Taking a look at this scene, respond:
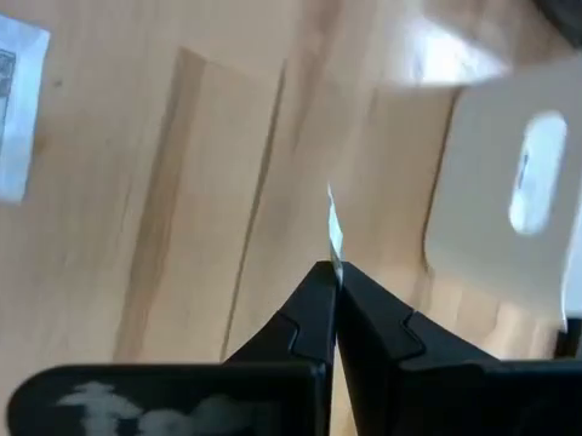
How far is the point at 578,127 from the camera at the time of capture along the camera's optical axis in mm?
170

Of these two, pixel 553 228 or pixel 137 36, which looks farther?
pixel 553 228

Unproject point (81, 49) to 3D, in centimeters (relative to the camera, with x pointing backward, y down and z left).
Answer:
(-12.7, -5.4, 6.7)

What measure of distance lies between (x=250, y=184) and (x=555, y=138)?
0.855ft

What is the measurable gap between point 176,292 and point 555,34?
13.19 inches

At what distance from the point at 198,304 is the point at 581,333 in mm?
378

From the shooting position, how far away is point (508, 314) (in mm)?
312

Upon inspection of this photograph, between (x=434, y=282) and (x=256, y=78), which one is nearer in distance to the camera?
(x=256, y=78)

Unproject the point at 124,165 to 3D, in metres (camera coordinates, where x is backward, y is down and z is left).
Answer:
(-0.139, -0.018, 0.058)

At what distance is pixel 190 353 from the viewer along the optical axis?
162mm

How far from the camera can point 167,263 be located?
0.152m

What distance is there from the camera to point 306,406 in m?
0.036

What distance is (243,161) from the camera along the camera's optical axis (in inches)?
6.45

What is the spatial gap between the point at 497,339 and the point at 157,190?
0.288m

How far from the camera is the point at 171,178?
0.148 meters

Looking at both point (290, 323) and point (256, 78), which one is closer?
point (290, 323)

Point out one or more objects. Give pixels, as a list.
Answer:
- thin pale strip [332, 230]

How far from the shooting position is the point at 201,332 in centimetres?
16.4
